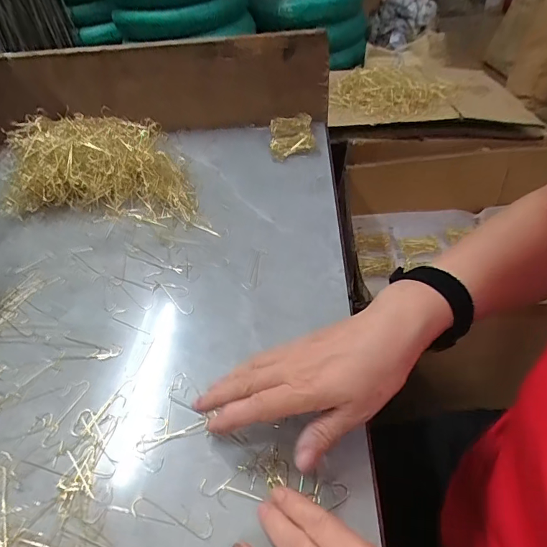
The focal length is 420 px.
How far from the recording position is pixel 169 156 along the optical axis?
2.086 ft

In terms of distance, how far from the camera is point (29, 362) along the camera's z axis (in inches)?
16.23

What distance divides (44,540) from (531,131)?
1.07 metres

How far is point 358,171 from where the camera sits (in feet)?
2.57

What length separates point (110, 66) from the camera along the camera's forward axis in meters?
0.71

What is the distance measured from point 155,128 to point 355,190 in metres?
0.40

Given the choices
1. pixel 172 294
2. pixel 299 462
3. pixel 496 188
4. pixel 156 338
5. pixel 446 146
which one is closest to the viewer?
pixel 299 462

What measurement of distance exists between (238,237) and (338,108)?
0.55 m

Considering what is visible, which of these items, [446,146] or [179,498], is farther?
[446,146]

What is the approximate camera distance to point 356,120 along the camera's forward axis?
0.93 m

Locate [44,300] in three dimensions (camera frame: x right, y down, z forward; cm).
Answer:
(-26.0, 3.1, 47.7)

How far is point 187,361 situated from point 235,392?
0.09 meters

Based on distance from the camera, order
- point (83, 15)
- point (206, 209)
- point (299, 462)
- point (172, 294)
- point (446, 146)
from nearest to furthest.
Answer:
point (299, 462)
point (172, 294)
point (206, 209)
point (446, 146)
point (83, 15)

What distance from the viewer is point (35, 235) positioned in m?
0.57

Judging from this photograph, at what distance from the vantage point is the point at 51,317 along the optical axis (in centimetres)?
45.8

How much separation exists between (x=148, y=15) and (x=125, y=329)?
125.8 centimetres

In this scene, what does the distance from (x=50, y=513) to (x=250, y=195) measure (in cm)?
42.3

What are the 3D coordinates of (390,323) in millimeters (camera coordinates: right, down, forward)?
(83, 35, 298)

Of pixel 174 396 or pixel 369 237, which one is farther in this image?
pixel 369 237

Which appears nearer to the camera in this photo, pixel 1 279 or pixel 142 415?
pixel 142 415

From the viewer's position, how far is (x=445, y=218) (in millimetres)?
850

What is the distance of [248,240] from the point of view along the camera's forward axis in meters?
0.52

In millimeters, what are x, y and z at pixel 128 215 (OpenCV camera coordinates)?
(-202, -81, 589)
